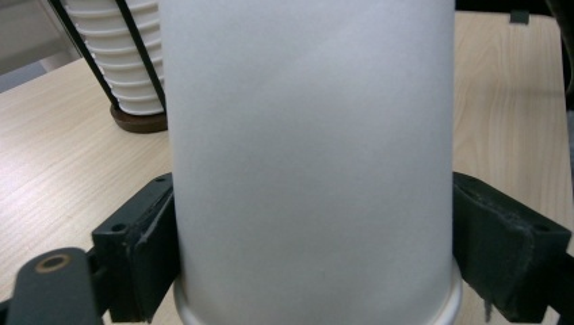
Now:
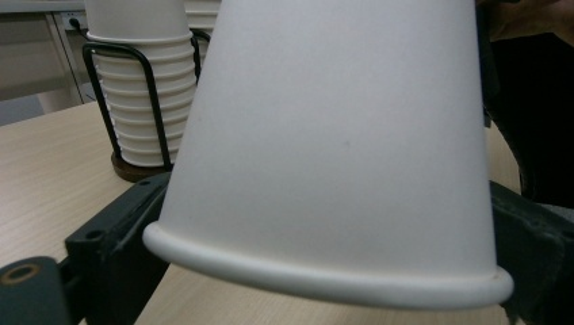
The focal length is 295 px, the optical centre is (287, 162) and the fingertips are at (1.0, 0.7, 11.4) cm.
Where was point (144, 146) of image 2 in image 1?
[139, 93]
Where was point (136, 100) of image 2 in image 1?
[119, 40]
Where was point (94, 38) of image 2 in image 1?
out of view
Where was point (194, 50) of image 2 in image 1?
out of view
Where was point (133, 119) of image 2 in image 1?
[121, 64]
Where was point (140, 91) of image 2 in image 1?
[121, 29]
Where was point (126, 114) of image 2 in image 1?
[113, 59]
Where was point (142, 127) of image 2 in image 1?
[133, 72]
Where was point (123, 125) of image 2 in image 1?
[113, 72]
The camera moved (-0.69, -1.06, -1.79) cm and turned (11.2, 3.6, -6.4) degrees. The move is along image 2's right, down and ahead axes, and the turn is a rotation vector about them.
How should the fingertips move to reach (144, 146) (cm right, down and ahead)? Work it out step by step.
In image 1: (139, 93)
Lens distortion: small
With the camera's turn undone = (139, 93) rotated by (-11.2, -3.6, 6.4) degrees = (126, 134)
Disparity in x = 126 - 144 = -18 px
Pixels from centre = 126 - 287 = -161 px
Depth = (focal length · move right - pixels from centre · move ahead) / disparity = (295 · (-0.69) - (-161) · (-1.79)) / (-18) = (-203.55 - 288.19) / (-18) = -491.74 / (-18) = 27.3 cm
Right of the camera = (x - centre x) · depth / focal length = (144 - 287) · 27.3 / 295 = -13.2 cm
Down from the camera = (y - centre y) · depth / focal length = (146 - 162) · 27.3 / 295 = -1.5 cm
From the fingertips = (right, down, depth) - fingertips = (-13.2, -1.5, 27.3) - (1.0, 0.7, 11.4) = (-14.2, -2.2, 15.9) cm
Between the fingers? no
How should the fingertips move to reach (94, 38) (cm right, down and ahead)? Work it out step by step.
In image 1: out of view, so can't triangulate
Depth by eye ≈ 23.2 cm
Right of the camera ≈ -15.4 cm
Down from the camera ≈ -9.9 cm
From the fingertips = (right, down, depth) - fingertips = (-15.4, -9.9, 23.2) - (1.0, 0.7, 11.4) = (-16.4, -10.6, 11.8) cm
Between the fingers? no
